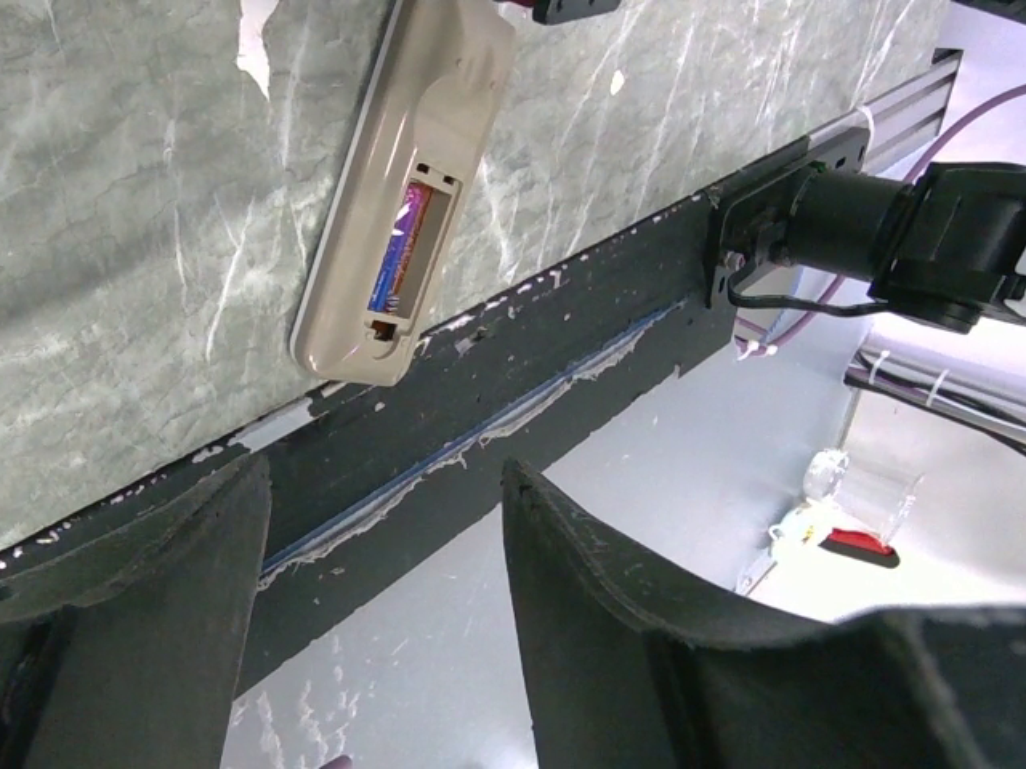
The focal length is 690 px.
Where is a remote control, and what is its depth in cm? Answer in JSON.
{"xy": [406, 177], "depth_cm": 21.8}
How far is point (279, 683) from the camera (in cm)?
30.3
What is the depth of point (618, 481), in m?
0.452
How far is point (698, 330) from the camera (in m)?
0.441
